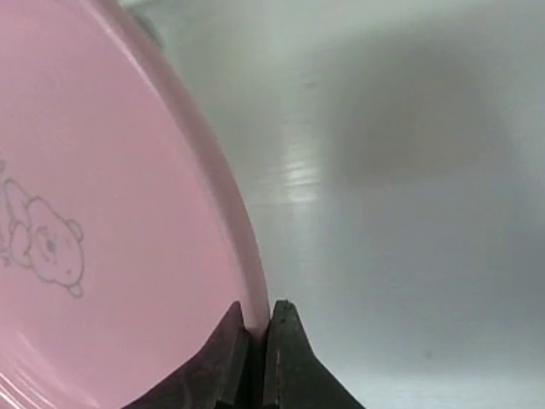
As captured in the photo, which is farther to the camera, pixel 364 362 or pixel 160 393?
pixel 364 362

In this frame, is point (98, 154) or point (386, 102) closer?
point (98, 154)

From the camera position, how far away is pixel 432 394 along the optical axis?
340mm

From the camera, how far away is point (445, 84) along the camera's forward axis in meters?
0.325

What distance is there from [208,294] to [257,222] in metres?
0.234

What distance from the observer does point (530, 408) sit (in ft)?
1.027

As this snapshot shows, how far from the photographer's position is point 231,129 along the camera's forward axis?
1.297ft

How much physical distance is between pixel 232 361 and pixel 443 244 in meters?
0.254

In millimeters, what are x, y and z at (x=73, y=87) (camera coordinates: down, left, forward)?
(-32, 54, 161)

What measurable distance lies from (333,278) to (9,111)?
234 millimetres

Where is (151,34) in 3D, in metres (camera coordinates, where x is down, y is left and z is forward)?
(-0.120, 0.086, 0.422)

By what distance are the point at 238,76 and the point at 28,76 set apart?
0.231 metres

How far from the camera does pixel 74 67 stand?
15.8 centimetres

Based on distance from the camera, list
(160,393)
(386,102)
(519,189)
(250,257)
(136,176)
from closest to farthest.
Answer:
(160,393)
(250,257)
(136,176)
(519,189)
(386,102)

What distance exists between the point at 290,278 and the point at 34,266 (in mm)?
206

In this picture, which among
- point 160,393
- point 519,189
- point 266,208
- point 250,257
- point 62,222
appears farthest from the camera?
point 266,208

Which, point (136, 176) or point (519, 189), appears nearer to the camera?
point (136, 176)

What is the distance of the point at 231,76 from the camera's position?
392mm

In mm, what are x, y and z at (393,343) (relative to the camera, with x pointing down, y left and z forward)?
(85, -74, 350)

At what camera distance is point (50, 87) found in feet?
0.544

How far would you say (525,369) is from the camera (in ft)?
1.029

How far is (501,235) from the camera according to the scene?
0.315 meters

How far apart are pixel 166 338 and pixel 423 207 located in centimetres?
20.5
